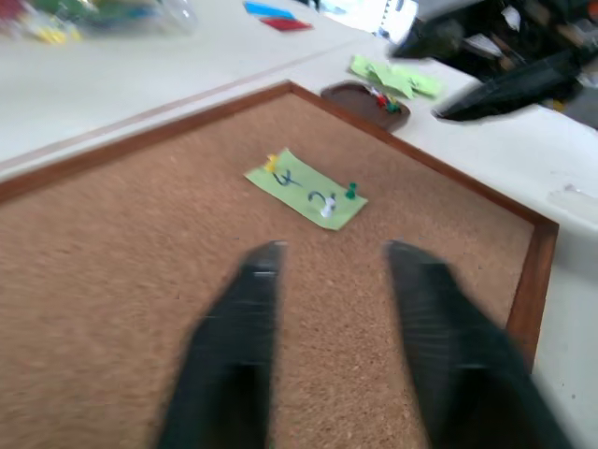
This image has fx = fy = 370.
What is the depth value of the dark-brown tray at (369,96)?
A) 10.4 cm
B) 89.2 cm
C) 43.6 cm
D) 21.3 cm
C)
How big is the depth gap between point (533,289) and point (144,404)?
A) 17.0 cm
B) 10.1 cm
B)
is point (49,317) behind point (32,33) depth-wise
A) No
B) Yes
A)
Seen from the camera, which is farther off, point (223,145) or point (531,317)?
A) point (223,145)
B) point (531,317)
A)
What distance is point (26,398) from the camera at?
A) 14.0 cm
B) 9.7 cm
A)
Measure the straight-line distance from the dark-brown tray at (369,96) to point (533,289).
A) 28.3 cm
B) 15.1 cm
A)
